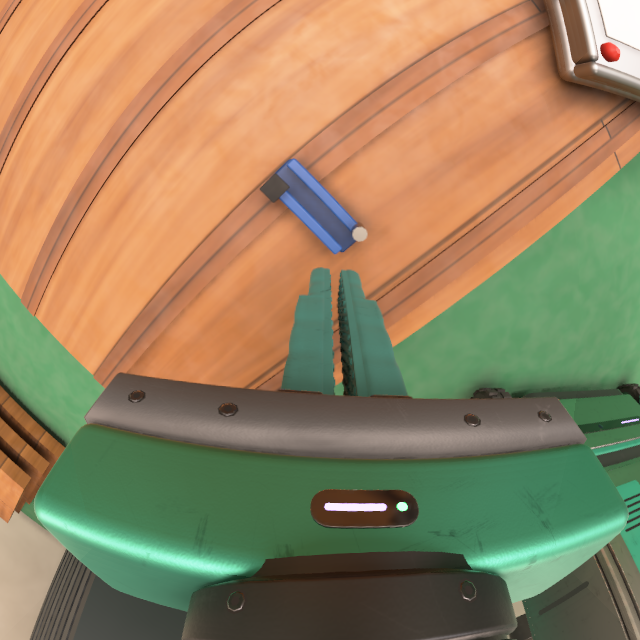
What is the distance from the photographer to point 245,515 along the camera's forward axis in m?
0.048

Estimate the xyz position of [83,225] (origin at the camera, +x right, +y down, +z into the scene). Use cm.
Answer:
(-24.3, -9.7, 27.1)

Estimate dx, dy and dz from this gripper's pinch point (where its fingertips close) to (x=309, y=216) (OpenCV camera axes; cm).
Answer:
(-1.7, -6.1, 4.5)

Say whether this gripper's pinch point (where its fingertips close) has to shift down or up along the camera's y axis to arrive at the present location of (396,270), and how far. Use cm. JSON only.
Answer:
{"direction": "up", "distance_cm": 2.4}

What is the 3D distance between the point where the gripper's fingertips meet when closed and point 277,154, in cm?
13.0

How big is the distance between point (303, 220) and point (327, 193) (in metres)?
0.029

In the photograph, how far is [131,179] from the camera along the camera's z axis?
0.253 meters

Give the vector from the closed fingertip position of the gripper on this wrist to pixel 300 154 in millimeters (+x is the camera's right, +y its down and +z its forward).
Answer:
(-24, -113, 38)

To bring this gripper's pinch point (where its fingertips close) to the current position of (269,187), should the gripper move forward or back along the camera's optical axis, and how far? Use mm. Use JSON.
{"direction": "forward", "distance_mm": 30}

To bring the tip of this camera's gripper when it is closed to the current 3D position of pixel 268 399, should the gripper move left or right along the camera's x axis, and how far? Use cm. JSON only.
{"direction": "left", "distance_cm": 2.1}

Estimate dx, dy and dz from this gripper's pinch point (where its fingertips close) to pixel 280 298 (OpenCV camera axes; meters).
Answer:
(-0.046, 0.001, 0.101)

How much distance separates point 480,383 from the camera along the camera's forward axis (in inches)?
21.81

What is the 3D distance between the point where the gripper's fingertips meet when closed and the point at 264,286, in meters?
0.113

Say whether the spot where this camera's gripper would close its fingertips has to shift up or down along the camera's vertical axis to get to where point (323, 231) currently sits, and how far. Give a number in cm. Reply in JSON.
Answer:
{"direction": "up", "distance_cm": 5.0}

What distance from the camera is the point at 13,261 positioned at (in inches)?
11.23

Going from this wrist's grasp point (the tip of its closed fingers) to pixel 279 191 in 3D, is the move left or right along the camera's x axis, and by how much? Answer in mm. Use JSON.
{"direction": "left", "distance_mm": 39}

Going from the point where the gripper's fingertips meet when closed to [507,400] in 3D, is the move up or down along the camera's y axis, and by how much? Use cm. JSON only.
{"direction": "down", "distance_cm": 4.3}

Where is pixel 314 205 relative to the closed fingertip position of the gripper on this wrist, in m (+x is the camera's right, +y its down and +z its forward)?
(-0.013, -0.073, 0.055)

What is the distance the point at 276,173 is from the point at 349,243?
8.5 cm

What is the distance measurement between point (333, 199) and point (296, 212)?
0.104 feet
